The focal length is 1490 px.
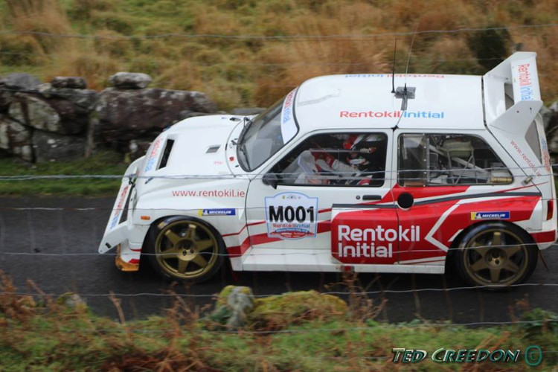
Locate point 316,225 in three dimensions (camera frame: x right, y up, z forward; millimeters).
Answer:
(333, -346, 13219)

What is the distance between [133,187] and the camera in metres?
14.6

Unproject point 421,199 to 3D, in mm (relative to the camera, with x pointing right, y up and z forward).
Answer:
(1252, -114, 13117)

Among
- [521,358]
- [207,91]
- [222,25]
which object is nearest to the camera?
[521,358]

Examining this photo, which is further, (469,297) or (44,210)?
(44,210)

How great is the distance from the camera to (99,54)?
23.7 meters

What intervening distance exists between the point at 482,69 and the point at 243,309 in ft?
35.7

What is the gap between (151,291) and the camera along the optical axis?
45.1 ft

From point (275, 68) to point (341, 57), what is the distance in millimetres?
985

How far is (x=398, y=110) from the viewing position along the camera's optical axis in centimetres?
1345

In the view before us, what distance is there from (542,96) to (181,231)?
8.32m

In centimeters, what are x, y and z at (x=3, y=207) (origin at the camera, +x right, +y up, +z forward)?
(-321, -26, 1741)

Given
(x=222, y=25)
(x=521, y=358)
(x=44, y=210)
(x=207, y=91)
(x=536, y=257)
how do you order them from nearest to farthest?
(x=521, y=358), (x=536, y=257), (x=44, y=210), (x=207, y=91), (x=222, y=25)

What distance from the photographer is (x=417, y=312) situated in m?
13.0

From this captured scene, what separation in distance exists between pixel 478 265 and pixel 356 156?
4.78 ft

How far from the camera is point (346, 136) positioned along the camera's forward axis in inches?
526

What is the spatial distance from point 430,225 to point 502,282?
979 mm

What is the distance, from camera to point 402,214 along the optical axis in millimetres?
13023

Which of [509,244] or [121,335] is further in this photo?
[509,244]

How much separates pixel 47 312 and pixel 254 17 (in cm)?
1535

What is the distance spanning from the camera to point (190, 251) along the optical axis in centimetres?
1370

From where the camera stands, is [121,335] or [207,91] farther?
[207,91]

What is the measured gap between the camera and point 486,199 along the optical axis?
1307 centimetres
